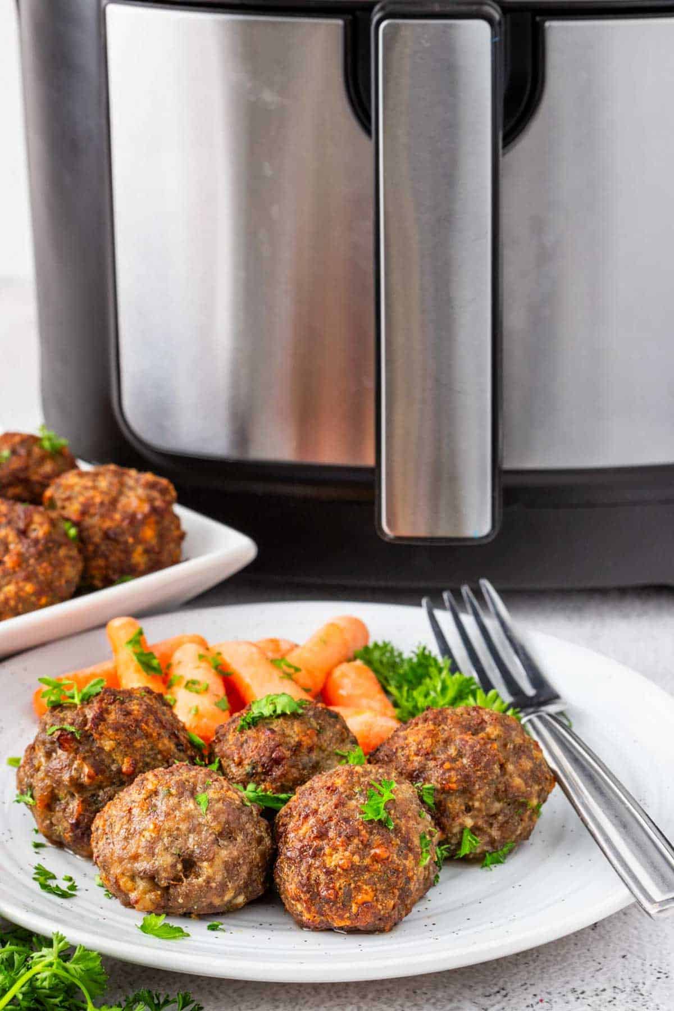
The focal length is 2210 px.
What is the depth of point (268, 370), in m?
0.707
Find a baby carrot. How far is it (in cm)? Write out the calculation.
Position in the image: (327, 650)
Edges: (296, 677), (361, 621)
Apparent size = √((361 − 296)² + (677 − 621)²) = 86 px
True size ≈ 2.6 cm
Distance = focal length × true size ÷ apparent size = 2210 × 2.6 ÷ 86 = 66.8 cm
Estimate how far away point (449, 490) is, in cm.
62.6
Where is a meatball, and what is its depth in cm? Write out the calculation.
Position in the image: (473, 773)
Edges: (404, 724), (536, 817)
Apparent size = √((536 − 404)² + (817 − 724)²) = 161 px
True size ≈ 4.1 cm
Distance = focal length × true size ÷ apparent size = 2210 × 4.1 ÷ 161 = 56.3 cm
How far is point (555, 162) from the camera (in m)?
0.665
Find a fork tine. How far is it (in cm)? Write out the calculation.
Position in the image: (517, 641)
Edges: (480, 579), (555, 697)
Apparent size = √((555 − 480)² + (697 − 579)²) = 140 px
True size ≈ 4.2 cm
Distance = focal length × true size ÷ apparent size = 2210 × 4.2 ÷ 140 = 66.3 cm
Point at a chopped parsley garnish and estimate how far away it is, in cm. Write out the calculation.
Position in the image: (423, 681)
Edges: (355, 654), (517, 713)
Apparent size = √((517 − 355)² + (713 − 654)²) = 172 px
True size ≈ 5.1 cm
Distance = focal length × true size ÷ apparent size = 2210 × 5.1 ÷ 172 = 65.5 cm
